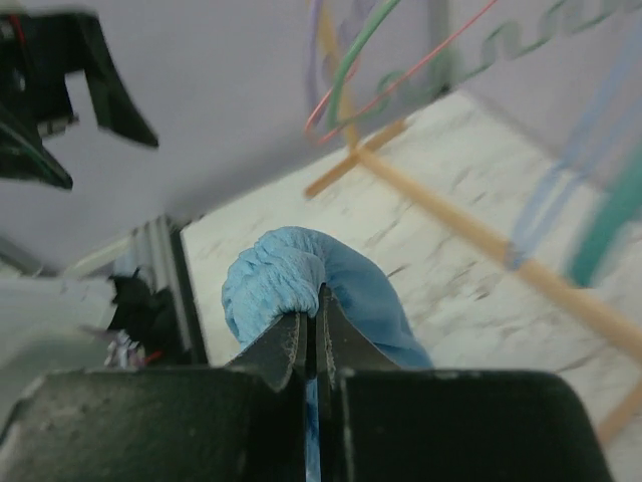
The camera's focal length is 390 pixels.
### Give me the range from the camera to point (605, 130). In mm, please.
About 569mm.

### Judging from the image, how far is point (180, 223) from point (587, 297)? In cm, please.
81.3cm or so.

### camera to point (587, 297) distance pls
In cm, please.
Looks like 56.4cm.

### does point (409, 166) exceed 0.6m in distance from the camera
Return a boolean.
True

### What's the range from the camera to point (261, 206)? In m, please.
I'd say 0.868m.

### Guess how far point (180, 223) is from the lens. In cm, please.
Roughly 92.5cm from the viewpoint.

